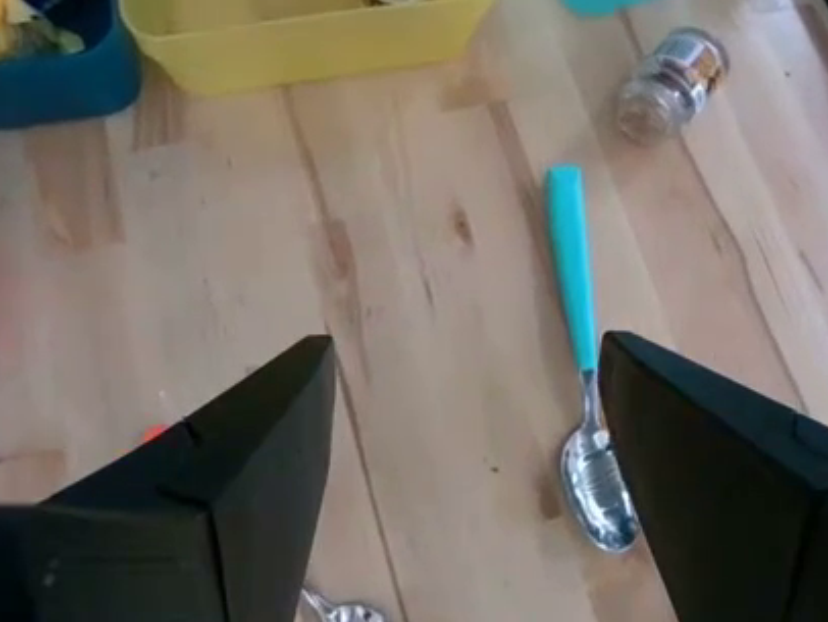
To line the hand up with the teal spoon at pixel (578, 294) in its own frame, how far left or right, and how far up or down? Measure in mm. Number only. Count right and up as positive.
(+71, -84)

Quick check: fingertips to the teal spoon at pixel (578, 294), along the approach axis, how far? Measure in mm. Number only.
219

